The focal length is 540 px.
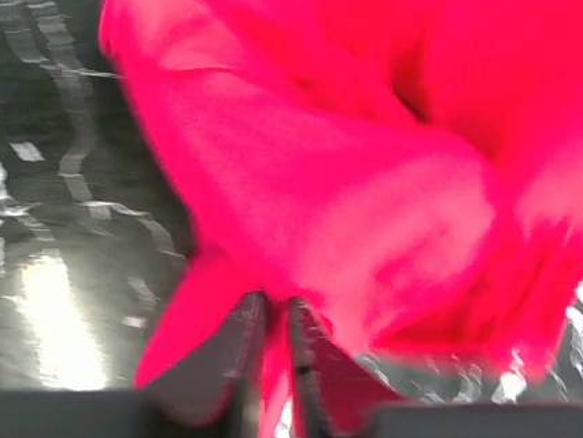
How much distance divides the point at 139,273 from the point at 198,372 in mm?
184

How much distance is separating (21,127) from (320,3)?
0.15 m

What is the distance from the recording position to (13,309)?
251 mm

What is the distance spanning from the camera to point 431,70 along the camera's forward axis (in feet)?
0.75

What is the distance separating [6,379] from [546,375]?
300 millimetres

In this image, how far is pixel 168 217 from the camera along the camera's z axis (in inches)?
10.39

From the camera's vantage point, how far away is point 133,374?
26.5cm

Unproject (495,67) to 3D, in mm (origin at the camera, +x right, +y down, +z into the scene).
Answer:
(85, -63, 226)

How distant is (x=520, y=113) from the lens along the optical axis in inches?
8.84

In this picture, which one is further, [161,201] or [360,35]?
[161,201]

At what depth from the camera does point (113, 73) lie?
254mm

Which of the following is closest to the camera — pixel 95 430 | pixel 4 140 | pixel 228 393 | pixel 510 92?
pixel 95 430

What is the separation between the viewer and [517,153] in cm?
22.5

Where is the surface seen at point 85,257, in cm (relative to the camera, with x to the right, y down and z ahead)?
(-10.0, 1.9, 25.7)

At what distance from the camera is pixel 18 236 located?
9.82 inches

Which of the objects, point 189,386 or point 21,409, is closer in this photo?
point 21,409

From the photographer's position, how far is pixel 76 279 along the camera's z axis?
10.10 inches

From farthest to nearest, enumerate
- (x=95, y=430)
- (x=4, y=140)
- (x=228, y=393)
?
1. (x=4, y=140)
2. (x=228, y=393)
3. (x=95, y=430)

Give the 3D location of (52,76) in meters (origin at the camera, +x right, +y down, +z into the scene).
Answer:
(-0.111, -0.066, 0.248)

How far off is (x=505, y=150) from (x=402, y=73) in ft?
0.18

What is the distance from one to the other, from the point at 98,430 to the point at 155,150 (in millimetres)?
239

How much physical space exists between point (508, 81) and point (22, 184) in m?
0.22

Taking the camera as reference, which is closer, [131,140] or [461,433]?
[461,433]
